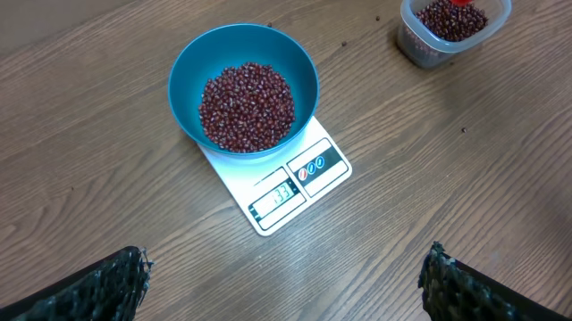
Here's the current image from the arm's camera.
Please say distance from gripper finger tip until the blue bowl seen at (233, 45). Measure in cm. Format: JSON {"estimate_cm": 33.2}
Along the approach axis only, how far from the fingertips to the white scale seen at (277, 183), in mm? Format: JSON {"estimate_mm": 254}
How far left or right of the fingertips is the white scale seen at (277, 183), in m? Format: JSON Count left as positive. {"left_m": 0.012}
